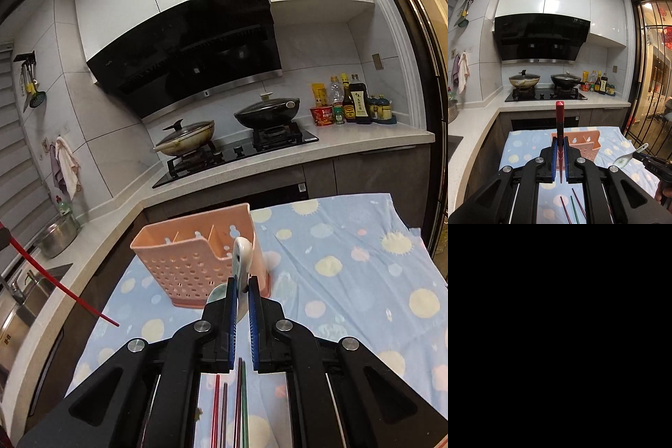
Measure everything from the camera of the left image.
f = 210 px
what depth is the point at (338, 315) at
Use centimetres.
about 24.5 cm
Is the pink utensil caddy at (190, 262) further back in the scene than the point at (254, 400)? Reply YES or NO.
YES
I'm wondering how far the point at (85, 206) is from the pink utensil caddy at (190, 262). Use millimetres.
about 954 mm
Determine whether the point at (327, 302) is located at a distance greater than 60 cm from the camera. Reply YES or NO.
NO
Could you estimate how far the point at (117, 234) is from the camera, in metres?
about 0.703 m
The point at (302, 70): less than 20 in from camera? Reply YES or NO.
NO
